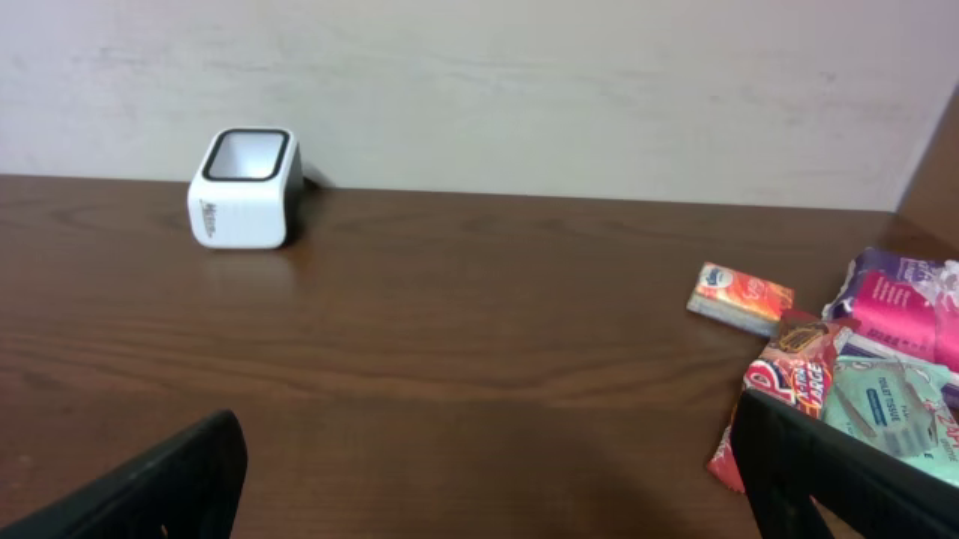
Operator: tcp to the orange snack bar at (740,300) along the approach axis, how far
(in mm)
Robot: 273 mm forward.
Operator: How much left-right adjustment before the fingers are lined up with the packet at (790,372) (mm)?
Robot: Should be 209 mm to the right.
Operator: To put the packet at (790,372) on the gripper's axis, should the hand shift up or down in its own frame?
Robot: The gripper should go down.
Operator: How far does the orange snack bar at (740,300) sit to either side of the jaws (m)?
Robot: 0.212 m to the right.
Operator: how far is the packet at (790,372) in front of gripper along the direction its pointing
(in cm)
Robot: I'd say 19.4 cm.
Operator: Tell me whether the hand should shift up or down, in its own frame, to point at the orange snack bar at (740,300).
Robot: Move the gripper down.
